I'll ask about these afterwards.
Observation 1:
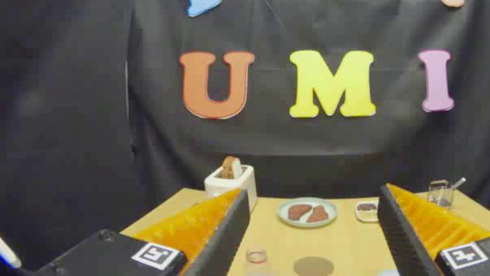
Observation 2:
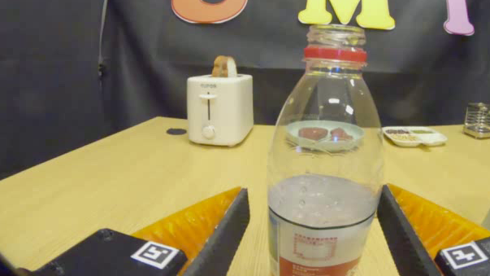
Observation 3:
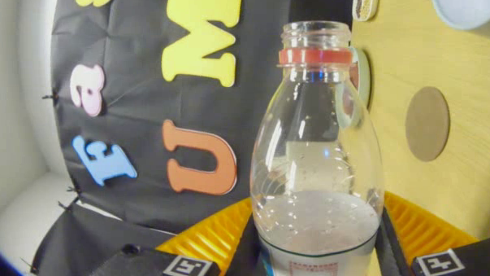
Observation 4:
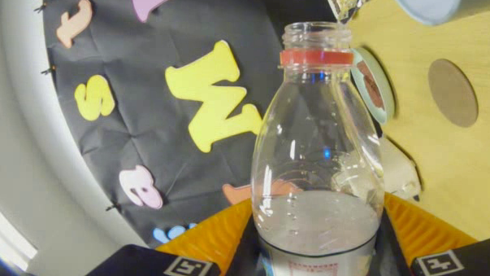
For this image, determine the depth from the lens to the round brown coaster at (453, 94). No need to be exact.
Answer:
233 mm.
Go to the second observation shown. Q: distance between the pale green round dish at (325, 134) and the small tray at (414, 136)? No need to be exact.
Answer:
608 mm.
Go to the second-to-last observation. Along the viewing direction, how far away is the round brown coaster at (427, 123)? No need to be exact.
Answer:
249 mm.
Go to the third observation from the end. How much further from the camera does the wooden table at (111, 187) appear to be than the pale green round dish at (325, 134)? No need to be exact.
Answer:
252 mm.
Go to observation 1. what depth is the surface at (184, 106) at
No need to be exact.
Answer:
1107 mm.
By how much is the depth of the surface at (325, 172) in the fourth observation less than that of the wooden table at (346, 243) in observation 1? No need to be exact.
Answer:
562 mm.
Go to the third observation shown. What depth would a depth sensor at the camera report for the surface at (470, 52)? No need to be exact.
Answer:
162 mm.
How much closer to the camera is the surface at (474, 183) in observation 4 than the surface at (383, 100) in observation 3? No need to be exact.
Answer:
131 mm.
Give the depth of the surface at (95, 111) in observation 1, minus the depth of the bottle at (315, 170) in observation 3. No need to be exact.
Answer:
883 mm.
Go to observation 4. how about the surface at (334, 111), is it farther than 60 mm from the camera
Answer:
Yes.
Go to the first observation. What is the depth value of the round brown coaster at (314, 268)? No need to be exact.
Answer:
565 mm.
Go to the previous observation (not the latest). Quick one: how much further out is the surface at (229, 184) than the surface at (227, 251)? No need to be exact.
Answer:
849 mm.
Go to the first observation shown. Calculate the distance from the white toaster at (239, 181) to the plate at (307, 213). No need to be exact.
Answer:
263 mm.
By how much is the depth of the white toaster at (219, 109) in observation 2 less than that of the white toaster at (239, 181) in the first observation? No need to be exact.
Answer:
274 mm.
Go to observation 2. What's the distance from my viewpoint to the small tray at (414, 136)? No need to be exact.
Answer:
575 mm.
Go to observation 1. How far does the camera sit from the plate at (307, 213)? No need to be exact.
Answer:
861 mm.
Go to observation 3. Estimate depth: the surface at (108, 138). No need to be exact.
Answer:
987 mm.
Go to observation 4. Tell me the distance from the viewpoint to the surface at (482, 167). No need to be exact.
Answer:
231 mm.
